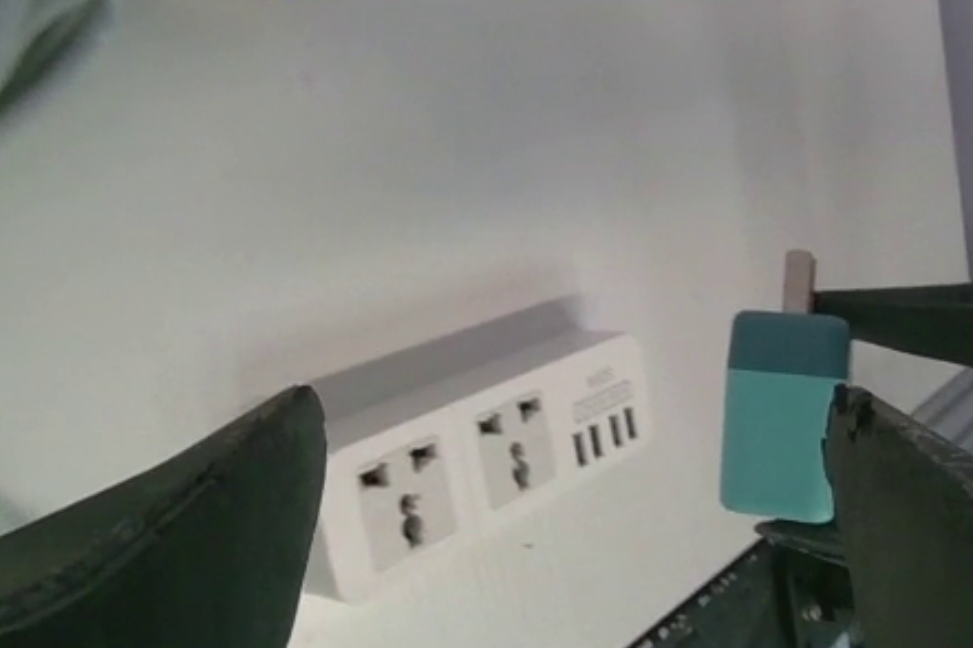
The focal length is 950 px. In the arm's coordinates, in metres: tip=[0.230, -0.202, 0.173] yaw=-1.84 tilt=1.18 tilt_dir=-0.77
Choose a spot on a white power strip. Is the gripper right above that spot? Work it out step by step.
White power strip: pixel (457, 452)
Where the gripper would land: (121, 384)
Gap right in the image ≈ 0.097 m
Gap up in the image ≈ -0.025 m
Image right, in the arm's axes = (cos(yaw), sin(yaw)) = (cos(-1.84), sin(-1.84)) = (-0.266, -0.964)
Image up, in the arm's axes = (-sin(yaw), cos(yaw)) = (0.964, -0.266)
Move = gap right * image right + gap up * image up = 0.097 * (-0.266, -0.964) + (-0.025) * (0.964, -0.266) = (-0.050, -0.087) m
New position = tip + move = (0.230, -0.202) + (-0.050, -0.087) = (0.180, -0.289) m
Distance to move = sqrt((-0.050)^2 + (-0.087)^2) = 0.100 m
Lined up (within 0.02 m)? 0.100 >= 0.02, so no
